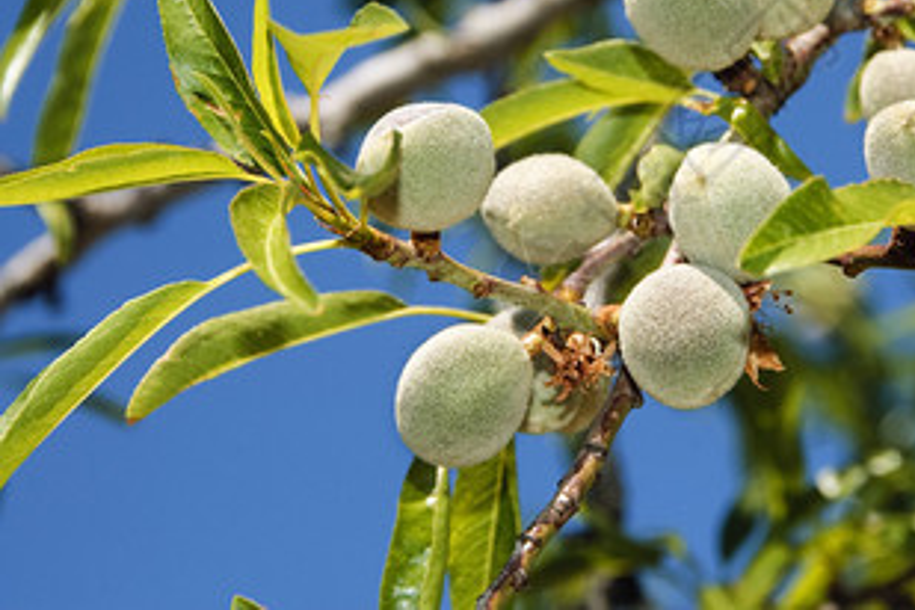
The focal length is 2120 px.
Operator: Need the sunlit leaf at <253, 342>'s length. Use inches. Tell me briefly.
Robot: I'd guess 2.7 inches.
